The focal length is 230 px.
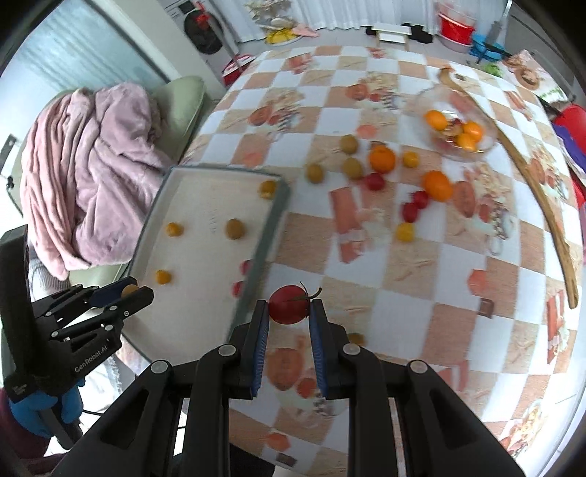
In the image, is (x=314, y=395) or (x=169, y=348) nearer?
(x=314, y=395)

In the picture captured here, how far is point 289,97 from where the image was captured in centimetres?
34.5

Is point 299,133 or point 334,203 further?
point 299,133

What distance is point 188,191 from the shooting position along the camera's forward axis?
0.34 m

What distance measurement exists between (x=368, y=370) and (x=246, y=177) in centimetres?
27.5

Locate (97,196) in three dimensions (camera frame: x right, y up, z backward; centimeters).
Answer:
(-54.1, 15.4, -45.7)

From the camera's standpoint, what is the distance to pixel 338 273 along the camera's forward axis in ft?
0.80

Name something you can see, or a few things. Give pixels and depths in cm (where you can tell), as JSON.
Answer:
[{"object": "pink blanket", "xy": [87, 169]}, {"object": "red tomato", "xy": [288, 309], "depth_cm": 11.3}, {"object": "long wooden stick", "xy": [541, 191]}, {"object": "checkered tablecloth", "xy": [385, 176], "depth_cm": 25.4}, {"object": "glass bowl", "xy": [456, 124]}]

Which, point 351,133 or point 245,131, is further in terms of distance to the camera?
point 245,131

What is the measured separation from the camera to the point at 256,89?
37.6cm

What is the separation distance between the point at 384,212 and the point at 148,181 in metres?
0.60

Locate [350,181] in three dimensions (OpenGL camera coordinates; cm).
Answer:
(7.9, 8.7, -26.7)

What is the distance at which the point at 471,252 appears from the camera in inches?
7.74

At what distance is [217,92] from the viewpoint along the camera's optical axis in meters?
1.19

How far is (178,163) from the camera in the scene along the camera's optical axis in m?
0.73

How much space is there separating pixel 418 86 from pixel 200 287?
49.0 centimetres

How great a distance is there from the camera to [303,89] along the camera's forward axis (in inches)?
13.45

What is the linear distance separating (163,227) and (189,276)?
0.357ft
